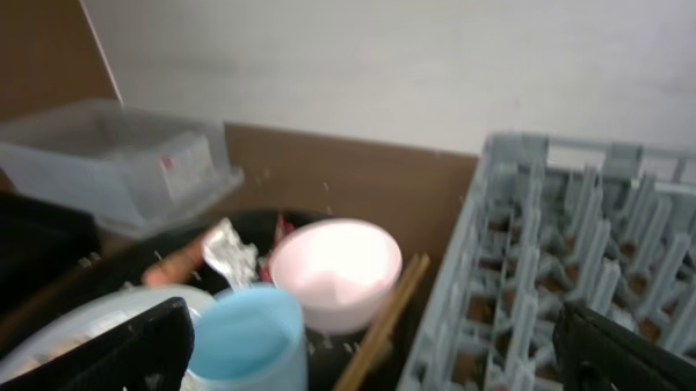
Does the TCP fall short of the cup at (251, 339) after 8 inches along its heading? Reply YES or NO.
NO
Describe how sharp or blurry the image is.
The whole image is soft and blurry, with little fine detail visible.
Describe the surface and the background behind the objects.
The objects are on a brown surface with a plain whitish wall behind it.
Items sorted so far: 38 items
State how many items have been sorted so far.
So far, 38 items have been sorted.
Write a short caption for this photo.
A blue cup, a pink bowl and wooden sticks sit beside a grey plastic rack with rows of prongs.
